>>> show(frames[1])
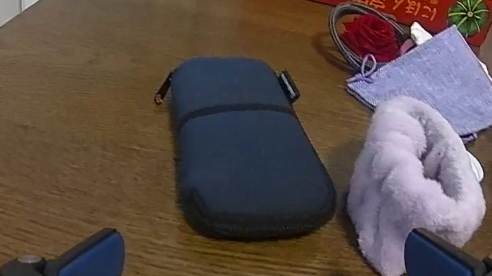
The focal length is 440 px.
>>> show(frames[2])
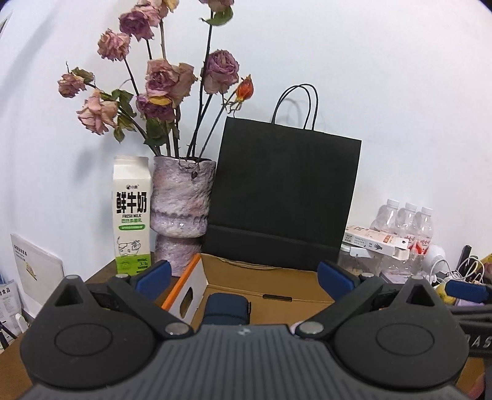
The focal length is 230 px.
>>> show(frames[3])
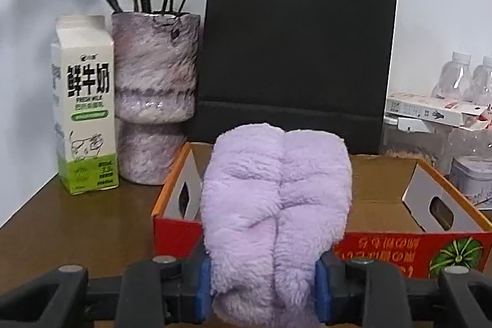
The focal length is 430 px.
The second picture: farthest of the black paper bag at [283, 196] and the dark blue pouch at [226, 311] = The black paper bag.
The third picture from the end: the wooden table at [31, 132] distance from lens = 9 inches.
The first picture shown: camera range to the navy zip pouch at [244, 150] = 8 inches.
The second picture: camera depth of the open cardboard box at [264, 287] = 17 inches.
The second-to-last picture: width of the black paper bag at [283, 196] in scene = 10 inches.
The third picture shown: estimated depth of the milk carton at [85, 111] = 21 inches.
